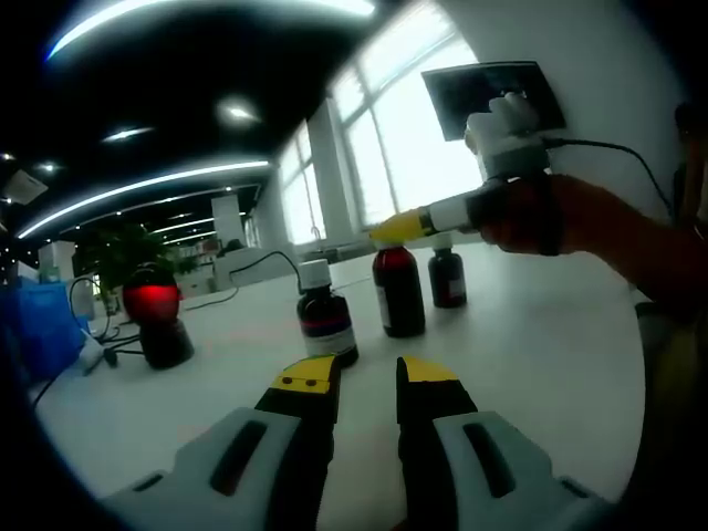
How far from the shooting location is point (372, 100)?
5.950ft

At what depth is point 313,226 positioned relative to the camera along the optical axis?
3.14 m

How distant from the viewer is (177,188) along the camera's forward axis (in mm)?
3017

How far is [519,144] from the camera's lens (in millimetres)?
147

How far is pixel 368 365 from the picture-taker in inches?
8.60

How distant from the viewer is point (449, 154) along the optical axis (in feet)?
4.74

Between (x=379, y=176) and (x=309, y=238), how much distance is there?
64.19 inches

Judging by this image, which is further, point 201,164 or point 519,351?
point 201,164

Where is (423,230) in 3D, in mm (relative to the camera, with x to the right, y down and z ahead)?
(54, -32, 203)

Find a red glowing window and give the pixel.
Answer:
[155,315]

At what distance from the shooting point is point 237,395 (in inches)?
7.19

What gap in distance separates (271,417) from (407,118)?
6.677 ft

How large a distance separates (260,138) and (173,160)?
143.4 centimetres

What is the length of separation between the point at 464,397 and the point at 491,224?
0.15 meters

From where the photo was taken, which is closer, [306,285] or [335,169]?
[306,285]

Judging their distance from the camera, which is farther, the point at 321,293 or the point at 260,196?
the point at 260,196

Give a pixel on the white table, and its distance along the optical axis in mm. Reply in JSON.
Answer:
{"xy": [553, 343], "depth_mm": 148}

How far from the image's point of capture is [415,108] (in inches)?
60.14

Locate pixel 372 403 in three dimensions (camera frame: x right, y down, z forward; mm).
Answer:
(7, 103, 156)
